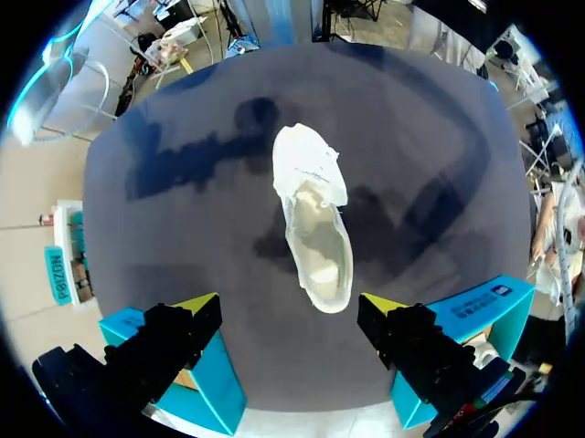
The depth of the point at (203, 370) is 25.8cm.
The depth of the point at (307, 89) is 32.4cm.
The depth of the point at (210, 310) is 9.3cm.
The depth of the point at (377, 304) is 8.8cm.
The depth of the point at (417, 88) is 29.4cm.
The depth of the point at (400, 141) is 30.8cm.
